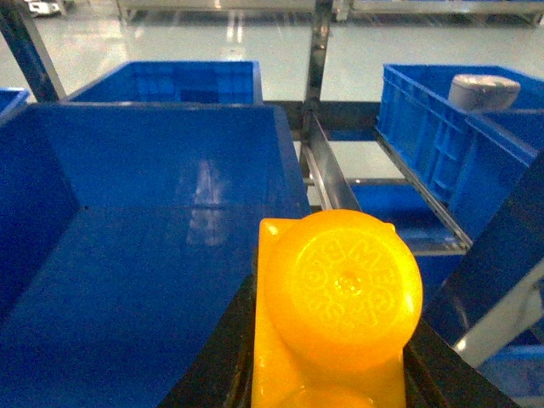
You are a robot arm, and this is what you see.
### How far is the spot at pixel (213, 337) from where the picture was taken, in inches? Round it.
approx. 3 in

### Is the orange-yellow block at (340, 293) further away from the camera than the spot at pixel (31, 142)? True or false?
false

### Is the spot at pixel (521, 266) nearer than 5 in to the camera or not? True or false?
false

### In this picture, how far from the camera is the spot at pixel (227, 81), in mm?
approx. 877 mm

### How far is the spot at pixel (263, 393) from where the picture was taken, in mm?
approx. 68 mm

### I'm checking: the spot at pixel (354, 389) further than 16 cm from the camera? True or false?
false

